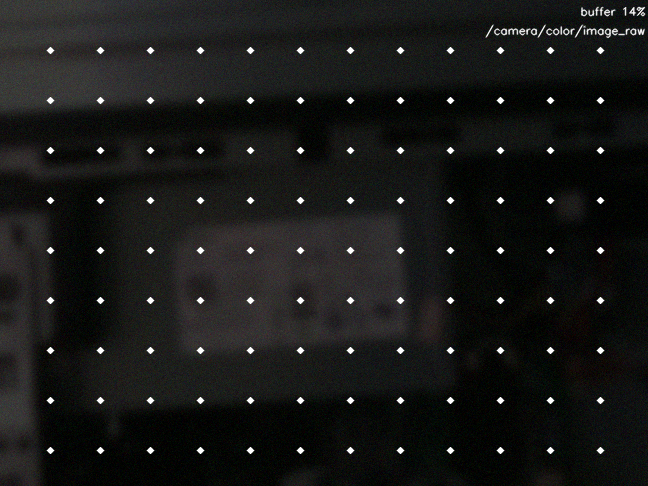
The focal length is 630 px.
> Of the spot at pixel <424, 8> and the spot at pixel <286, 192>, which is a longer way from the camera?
spot at pixel <424, 8>
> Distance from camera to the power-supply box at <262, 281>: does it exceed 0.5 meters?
No.
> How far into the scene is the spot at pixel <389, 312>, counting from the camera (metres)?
0.217
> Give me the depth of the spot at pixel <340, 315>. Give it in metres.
0.217
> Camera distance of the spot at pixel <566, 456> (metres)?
0.359
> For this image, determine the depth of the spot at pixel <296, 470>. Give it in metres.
0.347
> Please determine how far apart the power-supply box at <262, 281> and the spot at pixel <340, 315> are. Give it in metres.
0.029
